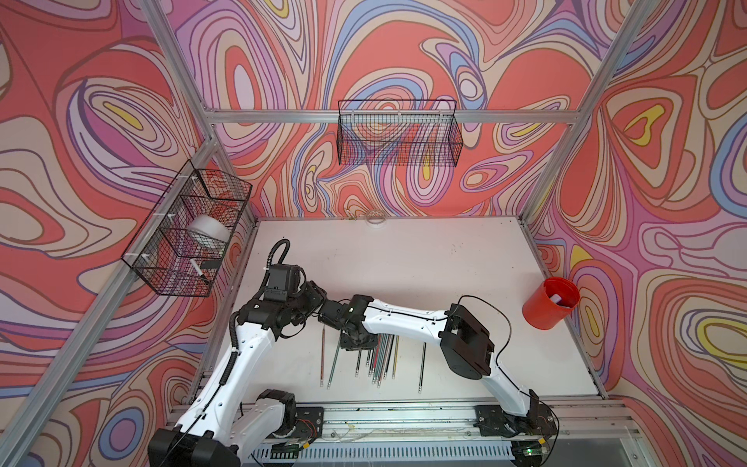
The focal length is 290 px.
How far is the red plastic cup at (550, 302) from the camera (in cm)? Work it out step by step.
Edge pixels: (529, 323), (571, 281)
Physical size ~ 18.4 cm
Size in the image = sqrt((571 - 529)**2 + (323 - 281)**2) = 59 px
Depth = focal length * physical size / size in the image = 290 * 18.4 / 59 = 90.4 cm
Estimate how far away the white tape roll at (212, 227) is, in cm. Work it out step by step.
Edge pixels: (193, 219), (230, 235)
Physical size ~ 10.6 cm
Size in the image = sqrt((230 - 193)**2 + (235 - 219)**2) = 40 px
Depth = focal length * physical size / size in the image = 290 * 10.6 / 40 = 76.8 cm
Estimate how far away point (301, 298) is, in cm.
67.7
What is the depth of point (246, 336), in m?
0.500
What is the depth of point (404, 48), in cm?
79.7
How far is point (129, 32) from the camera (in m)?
0.627
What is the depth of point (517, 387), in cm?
62.7
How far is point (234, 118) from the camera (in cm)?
89.3
